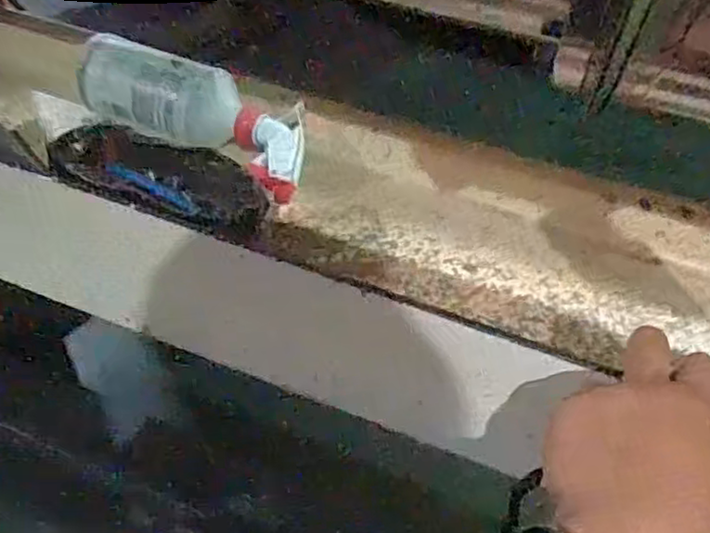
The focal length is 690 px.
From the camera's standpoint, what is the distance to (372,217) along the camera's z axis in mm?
545

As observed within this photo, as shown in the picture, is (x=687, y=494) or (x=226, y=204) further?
(x=226, y=204)

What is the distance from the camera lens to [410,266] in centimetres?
50.0

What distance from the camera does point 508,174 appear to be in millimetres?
576

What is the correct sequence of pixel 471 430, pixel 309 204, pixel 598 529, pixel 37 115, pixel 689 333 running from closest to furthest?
pixel 598 529 → pixel 471 430 → pixel 689 333 → pixel 309 204 → pixel 37 115

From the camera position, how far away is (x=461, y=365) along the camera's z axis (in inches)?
16.09

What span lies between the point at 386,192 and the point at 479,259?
10.2 centimetres

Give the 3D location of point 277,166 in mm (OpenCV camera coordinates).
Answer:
(-60, -78, 535)

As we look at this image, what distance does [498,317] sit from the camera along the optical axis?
1.540 ft

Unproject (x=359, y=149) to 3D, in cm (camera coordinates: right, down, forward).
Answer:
(0.4, -10.0, 58.7)

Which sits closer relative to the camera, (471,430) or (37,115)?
(471,430)

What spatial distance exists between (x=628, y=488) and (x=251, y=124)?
0.39 meters

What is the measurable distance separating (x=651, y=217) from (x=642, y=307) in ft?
0.28

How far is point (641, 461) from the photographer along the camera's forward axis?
302mm

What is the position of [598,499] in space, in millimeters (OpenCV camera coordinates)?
(102, 97, 288)

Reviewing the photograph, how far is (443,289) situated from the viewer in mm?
487

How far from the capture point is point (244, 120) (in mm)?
561

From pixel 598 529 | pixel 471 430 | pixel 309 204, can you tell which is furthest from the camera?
pixel 309 204

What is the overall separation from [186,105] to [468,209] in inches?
9.52

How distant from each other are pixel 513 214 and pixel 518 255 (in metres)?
0.05

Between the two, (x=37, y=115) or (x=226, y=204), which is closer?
(x=226, y=204)

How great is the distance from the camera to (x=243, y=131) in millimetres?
558

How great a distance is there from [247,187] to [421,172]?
0.15 m
